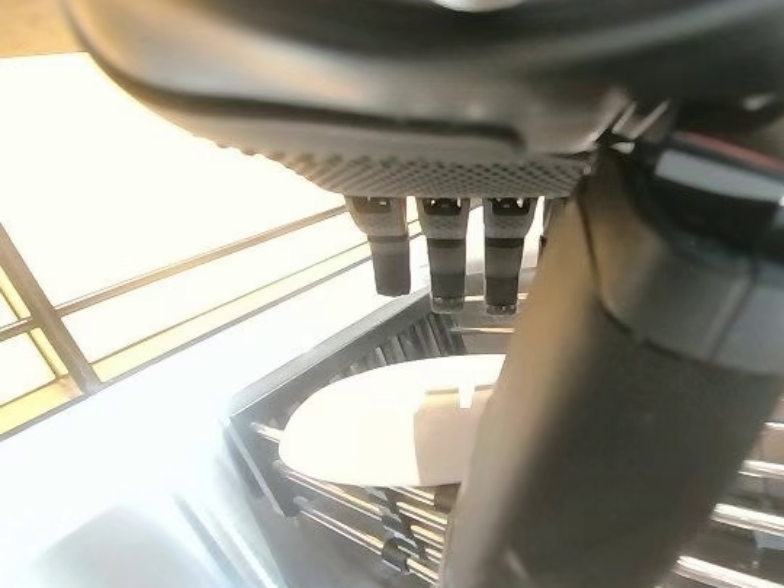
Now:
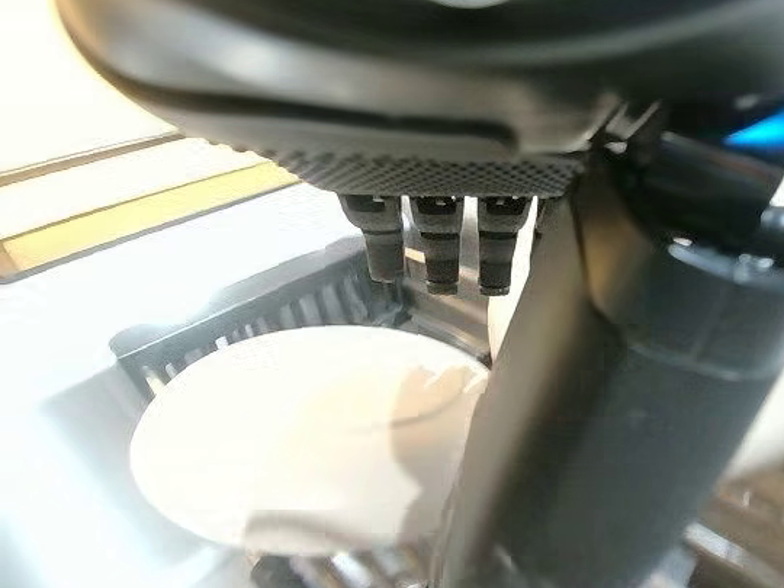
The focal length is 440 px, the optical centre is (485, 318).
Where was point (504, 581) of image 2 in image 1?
on the gripper
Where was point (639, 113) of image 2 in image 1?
on the gripper
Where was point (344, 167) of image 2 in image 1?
on the gripper
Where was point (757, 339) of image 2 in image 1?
on the gripper
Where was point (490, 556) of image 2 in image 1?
on the gripper
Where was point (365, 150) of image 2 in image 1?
on the gripper
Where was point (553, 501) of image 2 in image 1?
on the gripper
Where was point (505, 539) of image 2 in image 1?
on the gripper
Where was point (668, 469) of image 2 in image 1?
on the gripper
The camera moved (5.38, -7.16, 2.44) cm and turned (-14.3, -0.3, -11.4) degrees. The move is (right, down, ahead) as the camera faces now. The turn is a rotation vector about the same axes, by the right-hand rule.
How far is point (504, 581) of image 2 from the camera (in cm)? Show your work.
Same point in image 1: it moves with the camera, so can't triangulate
Depth ~ 8.0 cm
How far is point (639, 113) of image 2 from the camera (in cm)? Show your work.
Same point in image 1: it moves with the camera, so can't triangulate
Depth ~ 5.3 cm
